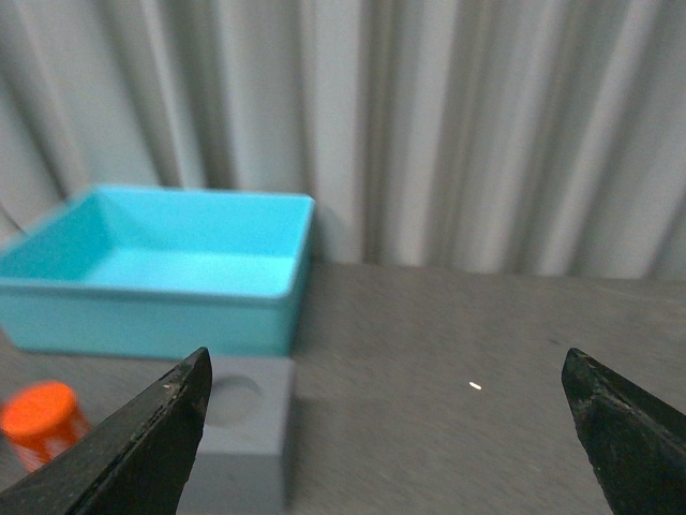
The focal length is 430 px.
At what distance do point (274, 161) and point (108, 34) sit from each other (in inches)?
9.56

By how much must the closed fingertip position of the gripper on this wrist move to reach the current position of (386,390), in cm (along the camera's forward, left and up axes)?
(33.3, -3.5, -10.7)

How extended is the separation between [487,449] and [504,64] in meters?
0.44

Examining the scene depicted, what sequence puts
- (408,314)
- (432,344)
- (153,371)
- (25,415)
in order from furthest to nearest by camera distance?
(408,314) → (432,344) → (153,371) → (25,415)

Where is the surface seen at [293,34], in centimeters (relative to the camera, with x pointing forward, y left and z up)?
(51.1, 6.1, 27.4)

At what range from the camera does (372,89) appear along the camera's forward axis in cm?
53.3

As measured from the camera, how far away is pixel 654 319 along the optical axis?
54.7 centimetres

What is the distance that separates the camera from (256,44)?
50.3 centimetres

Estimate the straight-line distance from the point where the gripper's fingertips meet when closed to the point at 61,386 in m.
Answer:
0.32

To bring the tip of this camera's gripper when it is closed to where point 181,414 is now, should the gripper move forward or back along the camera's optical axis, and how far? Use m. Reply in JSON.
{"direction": "back", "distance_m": 0.018}

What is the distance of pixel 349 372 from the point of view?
17.78 inches

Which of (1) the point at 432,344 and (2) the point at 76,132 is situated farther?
(2) the point at 76,132

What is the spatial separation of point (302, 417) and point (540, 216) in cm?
45.3

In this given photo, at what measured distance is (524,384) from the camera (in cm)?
44.5

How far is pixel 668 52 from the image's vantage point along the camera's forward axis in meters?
0.49

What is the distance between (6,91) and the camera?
0.54m

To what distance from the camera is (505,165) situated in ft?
1.83

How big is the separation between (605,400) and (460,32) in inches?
19.60

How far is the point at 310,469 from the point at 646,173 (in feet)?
1.86

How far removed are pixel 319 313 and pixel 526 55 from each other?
39.2 cm

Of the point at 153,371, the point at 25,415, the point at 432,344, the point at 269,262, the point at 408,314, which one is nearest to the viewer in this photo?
the point at 25,415

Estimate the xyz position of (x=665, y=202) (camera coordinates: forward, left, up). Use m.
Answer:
(0.568, -0.432, 0.081)

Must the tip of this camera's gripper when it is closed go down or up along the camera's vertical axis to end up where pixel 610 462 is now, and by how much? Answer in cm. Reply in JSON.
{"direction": "down", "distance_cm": 1.7}

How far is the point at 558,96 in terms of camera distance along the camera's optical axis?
1.732 feet

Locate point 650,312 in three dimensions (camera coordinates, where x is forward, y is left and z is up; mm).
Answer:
(558, -404, -67)

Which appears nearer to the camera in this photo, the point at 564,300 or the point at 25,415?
the point at 25,415

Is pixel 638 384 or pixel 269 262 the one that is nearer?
pixel 638 384
